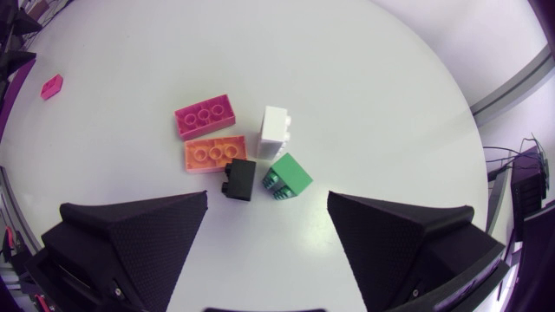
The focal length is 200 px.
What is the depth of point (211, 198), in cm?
19.8
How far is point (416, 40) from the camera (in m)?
0.380
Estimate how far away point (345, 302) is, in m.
0.174
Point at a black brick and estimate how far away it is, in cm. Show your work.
Location: (240, 178)
Endpoints: (235, 199), (242, 160)
Size in the image = sqrt((242 - 235)**2 + (199 - 160)**2) = 40 px
Real size ~ 3.1 cm
Depth = focal length * real size / size in the image = 200 * 3.1 / 40 = 15.5 cm
